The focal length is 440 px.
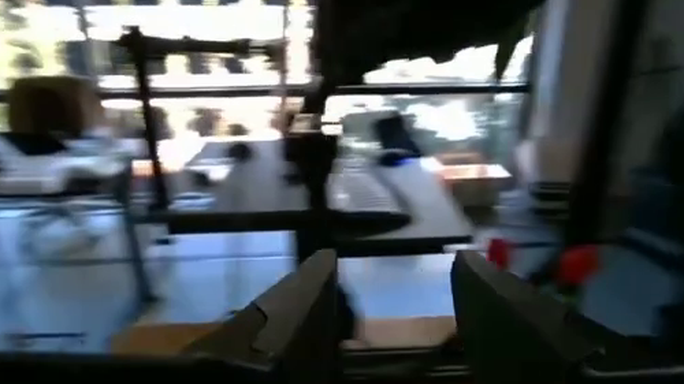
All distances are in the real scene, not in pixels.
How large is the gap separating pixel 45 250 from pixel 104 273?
0.567 m

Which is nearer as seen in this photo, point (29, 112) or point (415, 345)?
point (415, 345)

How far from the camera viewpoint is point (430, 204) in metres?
1.231

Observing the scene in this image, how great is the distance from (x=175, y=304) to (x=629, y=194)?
2.832 m

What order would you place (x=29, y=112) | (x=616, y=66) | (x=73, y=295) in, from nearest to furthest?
1. (x=616, y=66)
2. (x=73, y=295)
3. (x=29, y=112)

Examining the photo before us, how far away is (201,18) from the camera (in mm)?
3062

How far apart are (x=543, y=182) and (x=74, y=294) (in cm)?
308.8

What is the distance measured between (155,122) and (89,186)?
3.425 feet

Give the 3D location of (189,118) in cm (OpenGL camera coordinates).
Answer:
(-112.1, 54.3, -326.3)

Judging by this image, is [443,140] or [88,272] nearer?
[88,272]

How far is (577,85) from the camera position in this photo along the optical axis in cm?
308.0

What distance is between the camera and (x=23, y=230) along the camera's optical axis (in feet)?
9.858

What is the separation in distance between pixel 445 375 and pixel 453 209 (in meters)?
0.565

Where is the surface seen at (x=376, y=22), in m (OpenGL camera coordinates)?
(0.024, 0.115, -0.299)

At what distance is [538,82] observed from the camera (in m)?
3.253

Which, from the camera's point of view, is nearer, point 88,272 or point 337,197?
point 337,197

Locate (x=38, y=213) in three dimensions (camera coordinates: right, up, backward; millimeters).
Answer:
(-2133, -154, -3111)

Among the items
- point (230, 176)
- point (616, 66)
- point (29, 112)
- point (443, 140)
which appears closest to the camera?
point (616, 66)

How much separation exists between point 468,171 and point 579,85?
1.001m

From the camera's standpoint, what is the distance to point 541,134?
3.213 m

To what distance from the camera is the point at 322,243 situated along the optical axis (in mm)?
1006

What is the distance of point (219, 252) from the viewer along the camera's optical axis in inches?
108.84

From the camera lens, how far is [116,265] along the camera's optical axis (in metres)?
2.620
